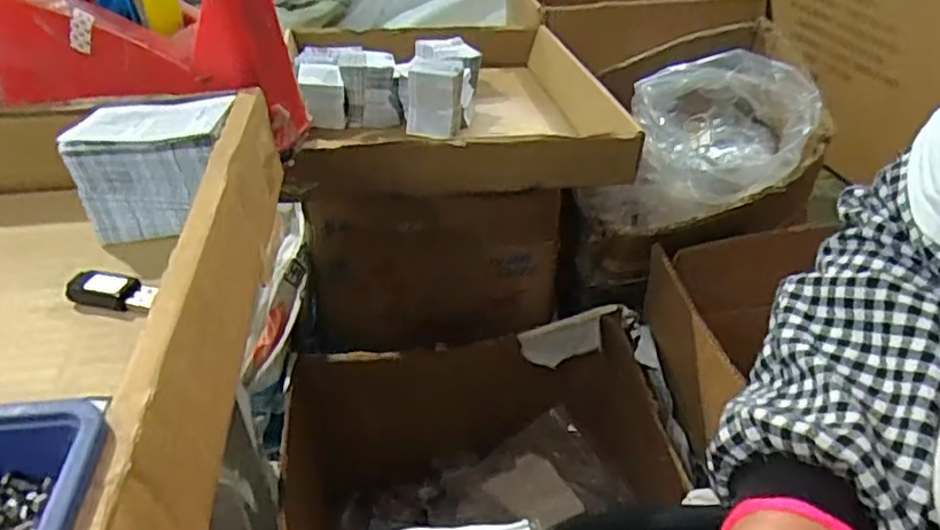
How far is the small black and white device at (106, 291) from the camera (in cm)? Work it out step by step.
Endpoints: (67, 283), (154, 298)
Physical span ≈ 4.0 cm
Span in pixels = sqrt((154 - 67)^2 + (298 - 283)^2) = 88 px
Focal length ≈ 670 px
Depth = focal length * physical span / span in pixels = 670 * 4.0 / 88 = 30.5 cm
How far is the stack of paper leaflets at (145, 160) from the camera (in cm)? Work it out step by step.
Endpoints: (57, 137), (219, 137)
Physical span ≈ 8.5 cm
Span in pixels = 219 - 57 = 162 px
Depth = focal length * physical span / span in pixels = 670 * 8.5 / 162 = 35.2 cm
